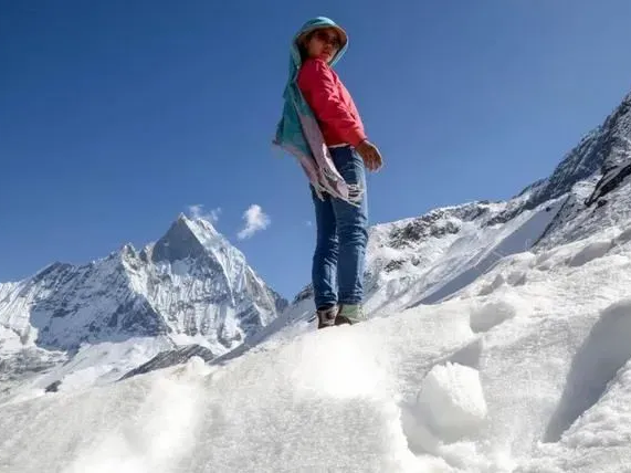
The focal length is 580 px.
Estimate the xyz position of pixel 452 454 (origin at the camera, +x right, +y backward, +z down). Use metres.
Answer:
(0.49, -2.05, 0.78)

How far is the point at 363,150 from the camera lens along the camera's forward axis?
16.1 ft

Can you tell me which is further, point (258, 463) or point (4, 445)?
point (4, 445)

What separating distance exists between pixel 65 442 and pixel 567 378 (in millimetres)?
2236

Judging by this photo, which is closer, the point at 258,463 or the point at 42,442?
the point at 258,463

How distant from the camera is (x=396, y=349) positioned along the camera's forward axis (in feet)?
9.65

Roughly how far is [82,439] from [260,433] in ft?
2.93

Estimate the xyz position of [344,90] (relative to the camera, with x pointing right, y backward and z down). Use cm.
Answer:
(26, -517, -132)

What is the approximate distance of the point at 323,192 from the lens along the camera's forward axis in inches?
203

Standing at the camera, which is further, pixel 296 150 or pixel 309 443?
pixel 296 150

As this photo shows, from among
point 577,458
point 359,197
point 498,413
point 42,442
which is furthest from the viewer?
point 359,197

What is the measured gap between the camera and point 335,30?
5190mm

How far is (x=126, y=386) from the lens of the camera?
3.04 metres

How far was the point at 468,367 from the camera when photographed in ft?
8.24

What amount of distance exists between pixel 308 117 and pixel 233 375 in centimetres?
258

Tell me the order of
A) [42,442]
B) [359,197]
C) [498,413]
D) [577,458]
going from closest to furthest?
[577,458] < [498,413] < [42,442] < [359,197]

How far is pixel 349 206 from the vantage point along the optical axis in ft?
16.1

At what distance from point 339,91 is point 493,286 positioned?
7.00 feet

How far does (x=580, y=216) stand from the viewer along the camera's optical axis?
4547cm

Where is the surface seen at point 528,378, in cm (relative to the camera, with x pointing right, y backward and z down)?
(85, -229, 57)

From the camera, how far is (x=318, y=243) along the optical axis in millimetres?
5324

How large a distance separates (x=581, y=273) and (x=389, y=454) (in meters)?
1.97

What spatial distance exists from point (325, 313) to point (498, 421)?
290 centimetres
